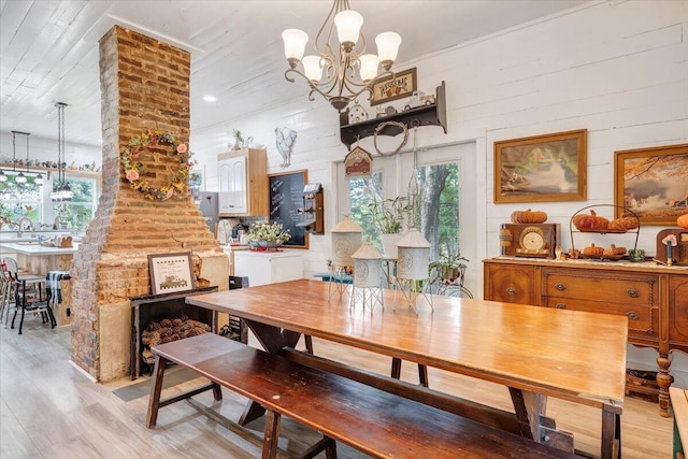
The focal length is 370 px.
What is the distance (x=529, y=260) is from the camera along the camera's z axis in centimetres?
280

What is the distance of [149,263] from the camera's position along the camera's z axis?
10.3 ft

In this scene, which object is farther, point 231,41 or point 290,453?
point 231,41

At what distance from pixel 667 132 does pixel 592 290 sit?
1246 millimetres

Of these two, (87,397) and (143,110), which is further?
(143,110)

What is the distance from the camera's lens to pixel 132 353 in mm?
2951

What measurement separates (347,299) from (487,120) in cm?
230

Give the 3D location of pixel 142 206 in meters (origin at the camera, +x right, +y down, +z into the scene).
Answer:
(-1.75, -0.20, 3.23)

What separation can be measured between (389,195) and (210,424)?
9.18 feet

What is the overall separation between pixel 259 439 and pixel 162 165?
2478mm

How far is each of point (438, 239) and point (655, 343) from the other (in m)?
1.89

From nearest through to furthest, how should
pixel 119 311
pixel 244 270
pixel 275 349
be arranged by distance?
1. pixel 275 349
2. pixel 119 311
3. pixel 244 270

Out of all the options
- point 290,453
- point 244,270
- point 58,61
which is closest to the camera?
point 290,453

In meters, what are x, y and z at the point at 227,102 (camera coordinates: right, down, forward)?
(-1.59, -1.73, 5.05)

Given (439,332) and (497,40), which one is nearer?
(439,332)

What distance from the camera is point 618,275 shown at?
2.44m

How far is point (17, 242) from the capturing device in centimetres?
625

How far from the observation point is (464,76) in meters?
3.50

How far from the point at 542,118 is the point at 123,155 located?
352 centimetres

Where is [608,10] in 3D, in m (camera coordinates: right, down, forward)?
(1.99, -1.65, 2.79)

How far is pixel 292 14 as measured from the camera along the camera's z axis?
9.71ft

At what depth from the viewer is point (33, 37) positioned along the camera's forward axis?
3.22 meters

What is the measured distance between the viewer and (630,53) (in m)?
2.73
